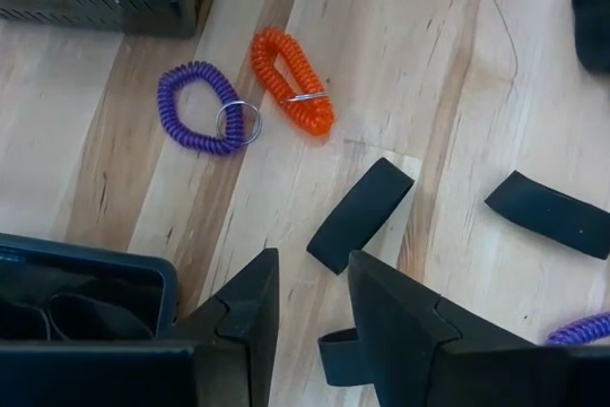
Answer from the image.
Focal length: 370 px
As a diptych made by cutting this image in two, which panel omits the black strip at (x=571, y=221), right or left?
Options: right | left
left
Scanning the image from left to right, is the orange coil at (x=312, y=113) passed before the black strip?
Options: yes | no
yes
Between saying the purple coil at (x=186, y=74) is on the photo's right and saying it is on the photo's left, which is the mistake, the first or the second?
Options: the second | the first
the first
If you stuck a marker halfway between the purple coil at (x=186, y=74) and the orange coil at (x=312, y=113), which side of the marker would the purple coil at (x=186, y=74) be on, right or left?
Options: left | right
left
